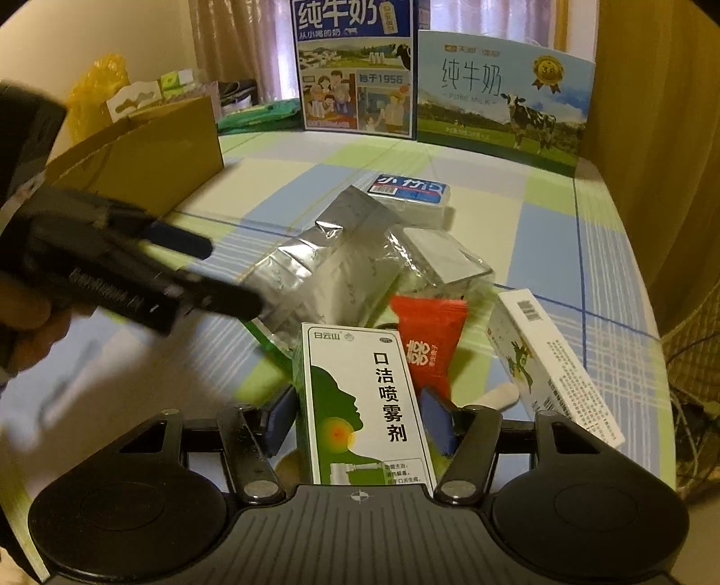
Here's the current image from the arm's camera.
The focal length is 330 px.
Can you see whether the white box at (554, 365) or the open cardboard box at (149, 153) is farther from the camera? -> The open cardboard box.
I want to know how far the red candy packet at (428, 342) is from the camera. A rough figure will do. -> 0.19 m.
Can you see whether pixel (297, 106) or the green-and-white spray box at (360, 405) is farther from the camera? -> Pixel (297, 106).
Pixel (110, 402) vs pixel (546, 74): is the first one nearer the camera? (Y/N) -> Y.
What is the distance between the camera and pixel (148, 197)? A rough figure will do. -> 0.35 m.
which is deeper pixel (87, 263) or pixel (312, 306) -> Pixel (312, 306).
